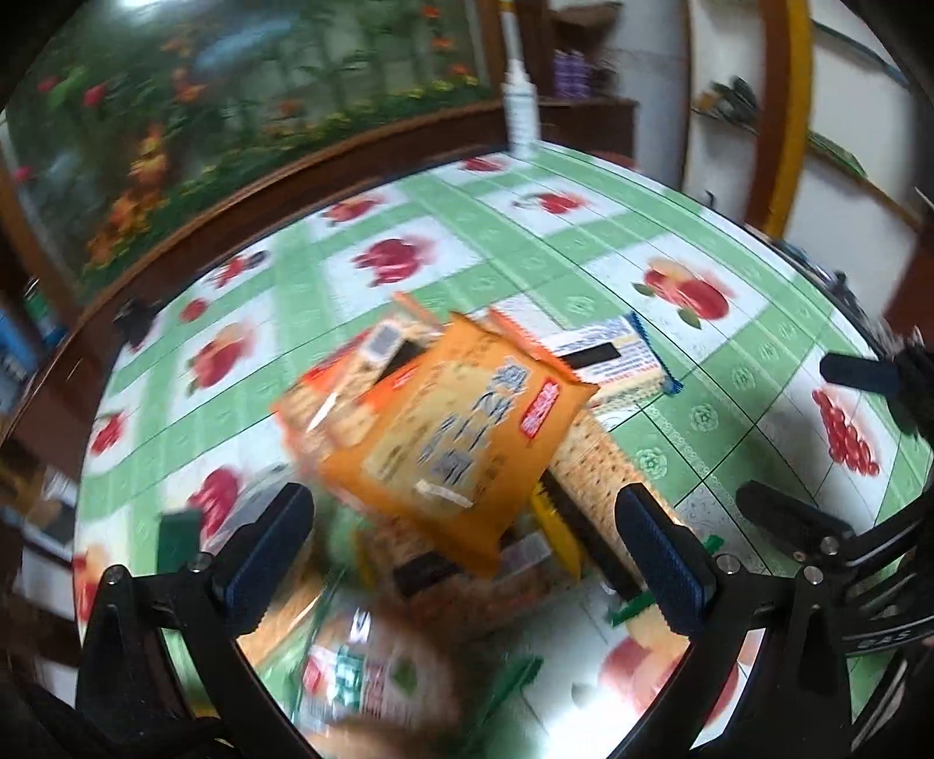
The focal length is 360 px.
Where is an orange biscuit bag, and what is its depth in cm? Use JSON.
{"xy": [455, 452], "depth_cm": 13.6}
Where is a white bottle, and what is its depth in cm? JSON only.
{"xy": [520, 98], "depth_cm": 39.6}
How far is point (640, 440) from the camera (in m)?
0.183
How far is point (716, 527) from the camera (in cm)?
14.3
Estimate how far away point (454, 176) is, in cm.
46.1
